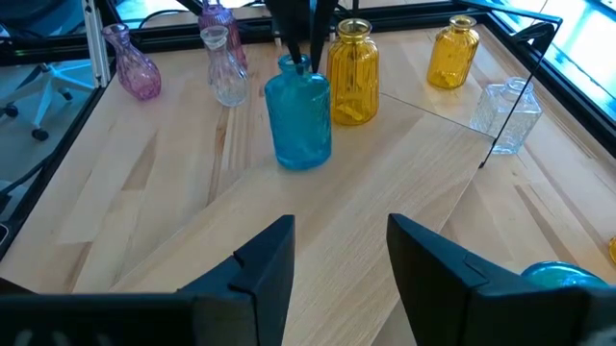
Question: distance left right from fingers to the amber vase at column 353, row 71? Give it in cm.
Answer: 3.1 right

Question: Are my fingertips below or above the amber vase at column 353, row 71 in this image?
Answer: below

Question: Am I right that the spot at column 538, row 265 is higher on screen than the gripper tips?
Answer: no

